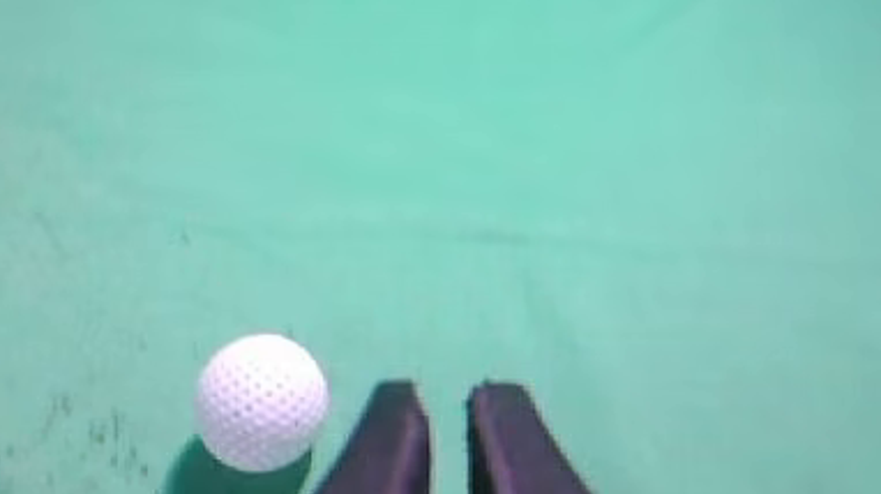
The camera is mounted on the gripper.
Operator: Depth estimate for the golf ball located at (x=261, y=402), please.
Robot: It's 32.6 centimeters away.
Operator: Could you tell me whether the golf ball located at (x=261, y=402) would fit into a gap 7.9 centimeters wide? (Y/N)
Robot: Y
